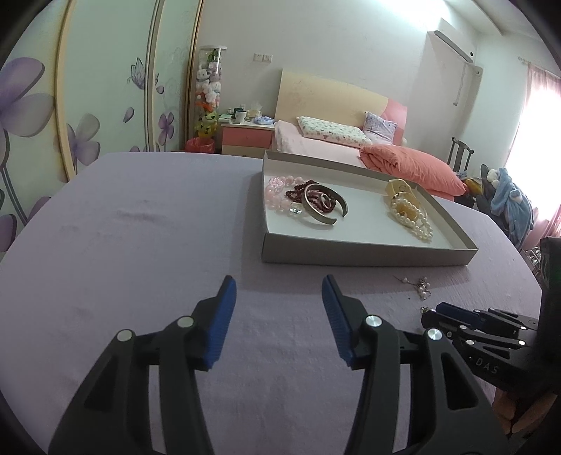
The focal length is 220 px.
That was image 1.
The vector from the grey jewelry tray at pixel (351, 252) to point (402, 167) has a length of 1150 mm.
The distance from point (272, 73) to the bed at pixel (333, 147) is 988 mm.
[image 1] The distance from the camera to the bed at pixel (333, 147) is 1583 mm.
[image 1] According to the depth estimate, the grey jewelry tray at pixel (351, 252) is 194 mm from the camera.
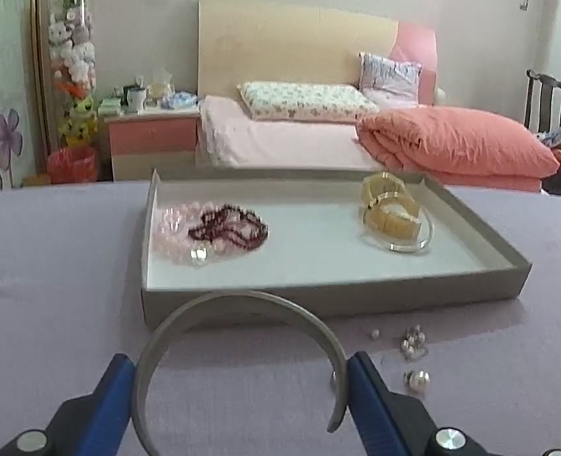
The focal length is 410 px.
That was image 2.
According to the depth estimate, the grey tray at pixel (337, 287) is 265 mm from the camera.
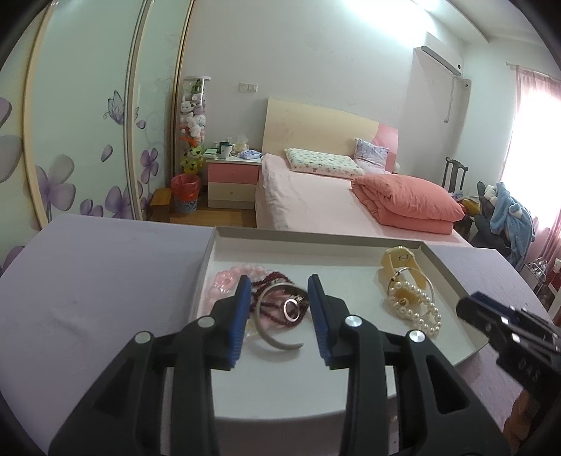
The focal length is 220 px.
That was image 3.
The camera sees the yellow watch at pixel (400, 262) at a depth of 258 mm.
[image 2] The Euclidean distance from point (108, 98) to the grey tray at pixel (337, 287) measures 2173 mm.
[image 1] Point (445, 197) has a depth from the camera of 1170 mm.
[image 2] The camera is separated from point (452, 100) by 2594 mm.
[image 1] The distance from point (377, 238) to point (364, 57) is 2350 mm.
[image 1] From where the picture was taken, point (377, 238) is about 258 mm away.
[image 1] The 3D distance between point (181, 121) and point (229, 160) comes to 1834 mm.
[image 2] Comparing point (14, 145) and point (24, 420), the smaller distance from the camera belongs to point (24, 420).
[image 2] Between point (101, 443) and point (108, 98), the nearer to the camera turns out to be point (101, 443).
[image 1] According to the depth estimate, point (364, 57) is 1571 mm from the camera.
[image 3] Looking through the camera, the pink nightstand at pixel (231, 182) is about 1783 mm away.
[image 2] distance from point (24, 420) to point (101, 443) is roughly 154 mm
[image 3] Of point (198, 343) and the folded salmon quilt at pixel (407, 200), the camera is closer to point (198, 343).
